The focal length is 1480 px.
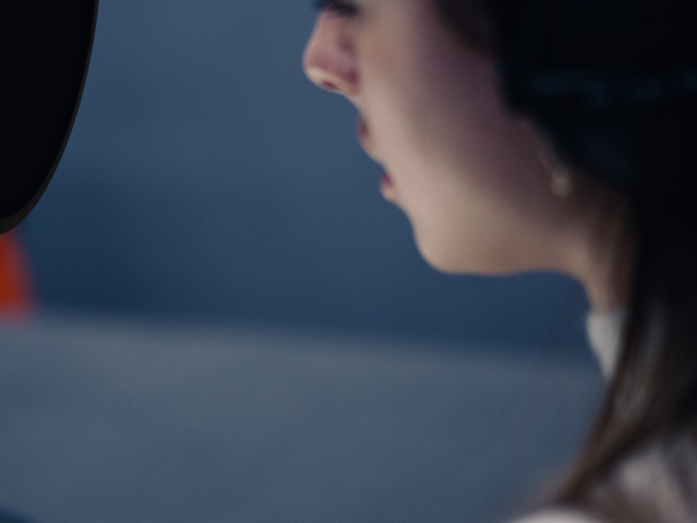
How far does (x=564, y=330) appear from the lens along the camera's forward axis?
0.55 m

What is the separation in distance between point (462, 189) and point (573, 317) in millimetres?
68

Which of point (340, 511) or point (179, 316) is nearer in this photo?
point (340, 511)

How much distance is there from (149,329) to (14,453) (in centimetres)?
31

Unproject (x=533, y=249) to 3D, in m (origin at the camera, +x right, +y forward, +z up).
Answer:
(0.07, 0.57, 0.00)

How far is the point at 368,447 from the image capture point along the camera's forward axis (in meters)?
1.19

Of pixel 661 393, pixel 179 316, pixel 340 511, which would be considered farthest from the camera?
pixel 179 316

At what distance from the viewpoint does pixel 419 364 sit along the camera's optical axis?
1351 mm

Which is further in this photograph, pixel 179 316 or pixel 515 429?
pixel 179 316

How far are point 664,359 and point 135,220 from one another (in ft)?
7.25

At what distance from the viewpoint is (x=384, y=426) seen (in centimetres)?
123

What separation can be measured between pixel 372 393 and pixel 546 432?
17 cm

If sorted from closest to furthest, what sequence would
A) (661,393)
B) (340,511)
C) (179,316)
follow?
(661,393) → (340,511) → (179,316)

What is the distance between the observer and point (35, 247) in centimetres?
272

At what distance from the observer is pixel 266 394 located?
1298 mm

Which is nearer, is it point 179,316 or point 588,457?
point 588,457

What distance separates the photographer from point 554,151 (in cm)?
51

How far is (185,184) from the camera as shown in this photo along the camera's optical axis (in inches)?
103

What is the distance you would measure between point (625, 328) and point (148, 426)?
78cm

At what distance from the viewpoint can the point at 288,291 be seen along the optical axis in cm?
262

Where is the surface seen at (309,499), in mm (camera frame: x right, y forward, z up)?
(-30, 1108, -179)

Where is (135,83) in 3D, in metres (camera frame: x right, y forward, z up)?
(-0.37, 2.58, 0.31)

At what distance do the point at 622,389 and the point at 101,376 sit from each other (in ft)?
2.88
